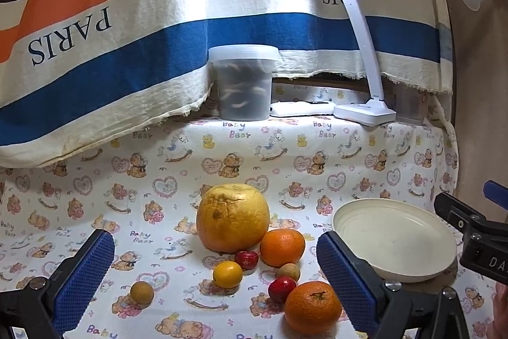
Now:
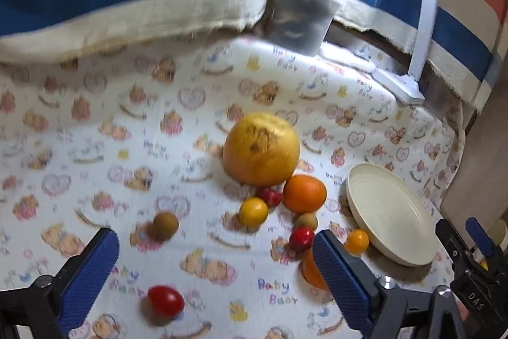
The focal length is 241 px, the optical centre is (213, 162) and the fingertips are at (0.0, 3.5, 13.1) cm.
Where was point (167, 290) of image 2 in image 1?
out of view
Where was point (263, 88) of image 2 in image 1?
[224, 162]
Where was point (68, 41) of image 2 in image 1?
[52, 149]
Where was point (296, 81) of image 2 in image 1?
[252, 146]
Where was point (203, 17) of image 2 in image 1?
[150, 112]
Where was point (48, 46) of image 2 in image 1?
[37, 153]
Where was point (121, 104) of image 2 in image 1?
[107, 201]
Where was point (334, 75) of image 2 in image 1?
[288, 128]
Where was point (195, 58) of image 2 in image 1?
[158, 150]
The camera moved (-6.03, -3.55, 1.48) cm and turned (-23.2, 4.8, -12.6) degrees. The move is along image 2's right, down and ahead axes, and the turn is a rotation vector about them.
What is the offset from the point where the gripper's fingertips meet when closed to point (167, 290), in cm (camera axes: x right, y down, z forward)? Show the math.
In image 1: out of view, so can't triangulate
Depth: about 15.4 cm
Right of the camera: about -3.3 cm
Down from the camera: about 9.2 cm
Offset = (right, down, depth) - fingertips = (-3.3, 9.2, 15.4) - (0.0, 3.5, 13.1) = (-3.3, 5.7, 2.3) cm
Between the fingers? no
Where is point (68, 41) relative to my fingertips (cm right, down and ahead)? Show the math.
In image 1: (52, 149)
Lens distortion: too large to triangulate
Depth: about 19.3 cm
Right of the camera: about -14.9 cm
Down from the camera: about -12.4 cm
Offset = (right, down, depth) - fingertips = (-14.9, -12.4, 19.3) - (0.0, 3.5, 13.1) = (-14.9, -15.9, 6.2) cm
Between the fingers? no
